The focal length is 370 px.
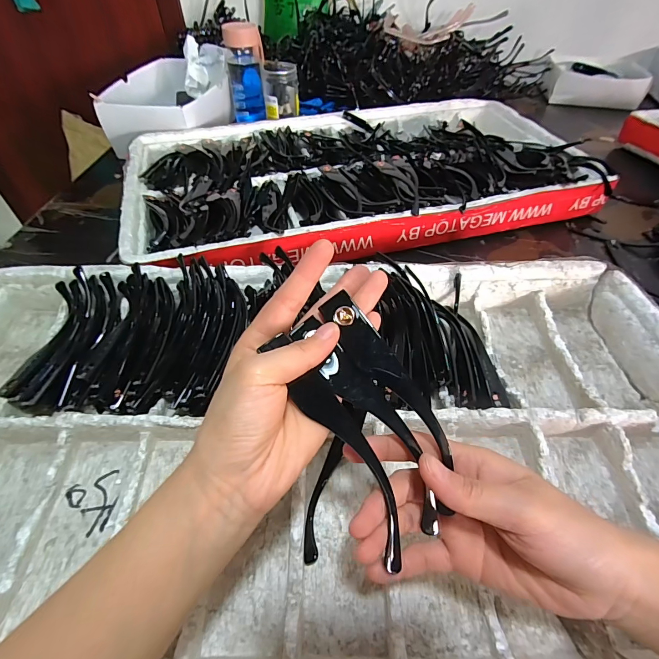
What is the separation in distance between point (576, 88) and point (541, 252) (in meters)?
0.607

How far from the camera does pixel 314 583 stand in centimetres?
26.6

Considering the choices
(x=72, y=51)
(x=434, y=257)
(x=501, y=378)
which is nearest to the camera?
(x=501, y=378)

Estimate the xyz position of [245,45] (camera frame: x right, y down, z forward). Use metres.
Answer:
(-0.157, -0.529, 0.684)

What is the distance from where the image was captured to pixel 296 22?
2.912 feet

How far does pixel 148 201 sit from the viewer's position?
0.510 m

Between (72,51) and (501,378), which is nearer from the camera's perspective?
(501,378)

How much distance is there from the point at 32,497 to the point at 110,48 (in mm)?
1185

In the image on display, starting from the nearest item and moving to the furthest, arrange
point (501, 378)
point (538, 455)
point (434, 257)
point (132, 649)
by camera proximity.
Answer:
point (132, 649) < point (538, 455) < point (501, 378) < point (434, 257)

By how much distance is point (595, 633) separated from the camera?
22.9 cm

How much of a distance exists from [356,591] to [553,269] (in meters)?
0.378

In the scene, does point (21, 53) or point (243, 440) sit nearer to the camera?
point (243, 440)

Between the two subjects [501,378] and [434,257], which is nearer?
[501,378]

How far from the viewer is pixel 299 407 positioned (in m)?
0.202

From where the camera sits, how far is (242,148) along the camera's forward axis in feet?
1.992

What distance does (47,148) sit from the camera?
1.213 metres

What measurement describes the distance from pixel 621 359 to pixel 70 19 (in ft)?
4.607

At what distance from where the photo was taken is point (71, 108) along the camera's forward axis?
109.9 centimetres

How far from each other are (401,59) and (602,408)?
33.25 inches

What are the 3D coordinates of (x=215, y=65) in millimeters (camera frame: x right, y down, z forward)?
(-211, -491, 682)

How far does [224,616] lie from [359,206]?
45.1cm

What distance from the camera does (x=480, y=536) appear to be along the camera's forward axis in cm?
20.7

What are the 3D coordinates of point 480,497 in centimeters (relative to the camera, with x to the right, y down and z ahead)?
(7.6, 8.4, 18.4)
